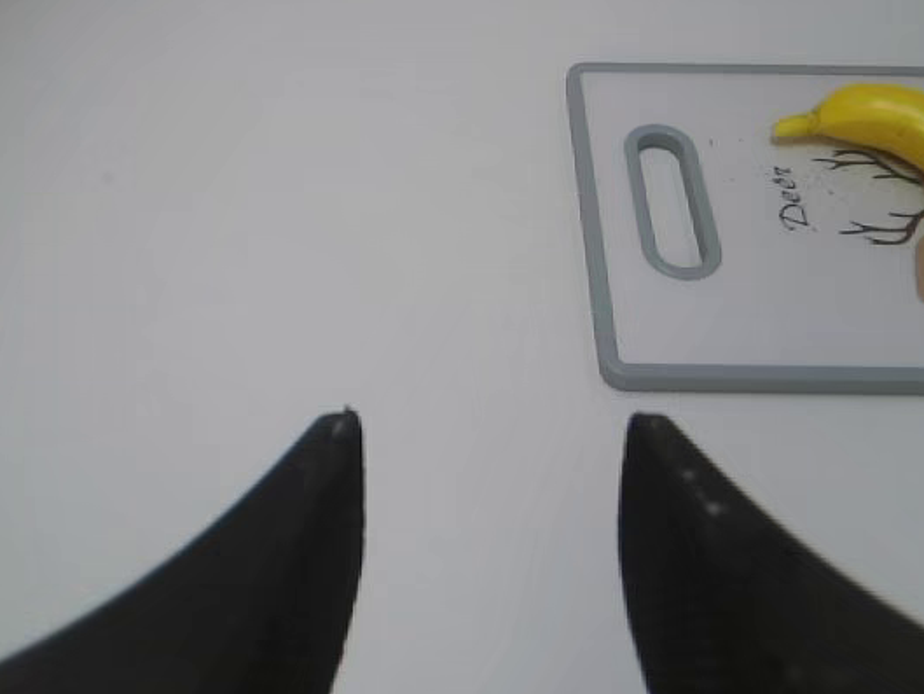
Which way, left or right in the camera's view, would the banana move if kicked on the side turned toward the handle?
right

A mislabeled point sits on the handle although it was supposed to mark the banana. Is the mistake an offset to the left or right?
left

